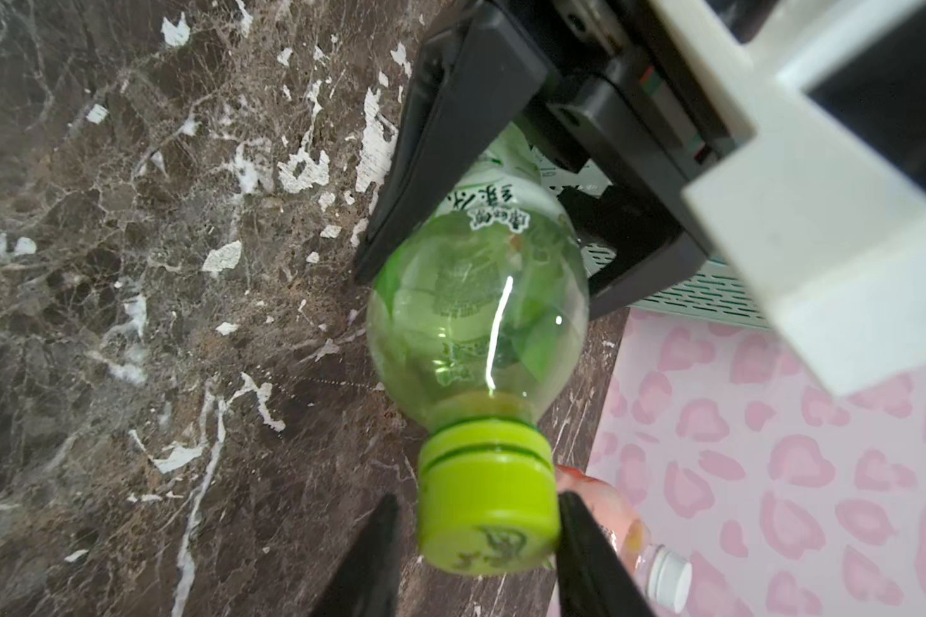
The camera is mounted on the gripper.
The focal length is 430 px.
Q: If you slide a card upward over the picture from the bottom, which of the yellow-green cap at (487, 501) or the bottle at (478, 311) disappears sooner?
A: The yellow-green cap.
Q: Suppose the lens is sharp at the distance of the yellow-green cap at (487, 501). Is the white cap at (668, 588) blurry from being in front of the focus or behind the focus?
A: Behind the focus.
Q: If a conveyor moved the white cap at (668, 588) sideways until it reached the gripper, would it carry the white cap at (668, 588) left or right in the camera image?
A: Left.
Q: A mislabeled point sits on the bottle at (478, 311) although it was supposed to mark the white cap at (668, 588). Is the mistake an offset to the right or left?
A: Left.
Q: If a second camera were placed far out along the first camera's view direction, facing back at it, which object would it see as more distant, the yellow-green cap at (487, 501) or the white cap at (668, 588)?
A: The yellow-green cap.
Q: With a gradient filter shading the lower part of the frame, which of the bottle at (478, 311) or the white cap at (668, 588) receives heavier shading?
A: The white cap.
